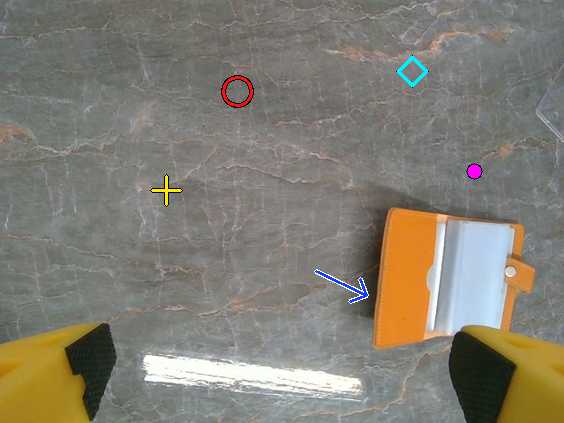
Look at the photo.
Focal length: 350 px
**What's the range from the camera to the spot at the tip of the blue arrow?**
That's 27.8cm.

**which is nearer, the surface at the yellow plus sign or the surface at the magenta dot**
That's the surface at the yellow plus sign.

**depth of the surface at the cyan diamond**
About 28.0cm from the camera.

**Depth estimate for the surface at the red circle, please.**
It's roughly 24.4cm from the lens.

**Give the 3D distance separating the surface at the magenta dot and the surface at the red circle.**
They're about 21.4cm apart.

